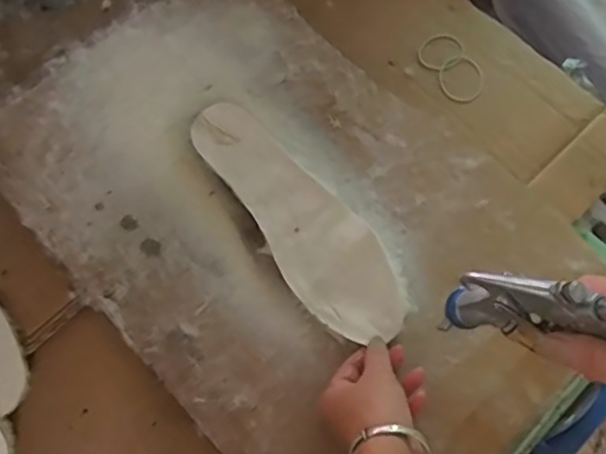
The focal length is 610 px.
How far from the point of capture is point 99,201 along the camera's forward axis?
0.573 meters

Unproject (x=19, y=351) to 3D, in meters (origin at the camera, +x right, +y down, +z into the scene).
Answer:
(-0.243, 0.107, 0.522)

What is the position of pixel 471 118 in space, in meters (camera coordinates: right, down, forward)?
(0.176, -0.113, 0.637)

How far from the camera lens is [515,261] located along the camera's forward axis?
1.877ft

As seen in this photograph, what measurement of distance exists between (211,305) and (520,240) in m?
0.298

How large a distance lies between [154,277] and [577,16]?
55.8 cm

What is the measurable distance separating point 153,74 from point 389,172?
259mm

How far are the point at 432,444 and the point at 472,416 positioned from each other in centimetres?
4.5

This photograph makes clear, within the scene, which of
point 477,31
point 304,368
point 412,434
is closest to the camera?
point 412,434

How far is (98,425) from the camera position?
1.715 feet

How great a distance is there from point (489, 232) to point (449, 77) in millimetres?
184

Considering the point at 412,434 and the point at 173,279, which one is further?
the point at 173,279

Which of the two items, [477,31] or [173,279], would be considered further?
[477,31]

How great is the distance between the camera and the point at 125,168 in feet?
1.920

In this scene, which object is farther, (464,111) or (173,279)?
(464,111)

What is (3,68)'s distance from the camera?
0.665 m

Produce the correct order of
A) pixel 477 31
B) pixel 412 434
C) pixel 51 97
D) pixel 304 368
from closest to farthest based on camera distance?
pixel 412 434 → pixel 304 368 → pixel 51 97 → pixel 477 31

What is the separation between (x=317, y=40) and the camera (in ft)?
2.117

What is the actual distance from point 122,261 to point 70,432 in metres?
0.153

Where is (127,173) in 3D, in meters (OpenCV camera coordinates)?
(-0.168, -0.051, 0.584)

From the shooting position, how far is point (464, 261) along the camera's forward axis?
573mm

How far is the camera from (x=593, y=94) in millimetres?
658

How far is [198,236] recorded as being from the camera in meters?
0.569
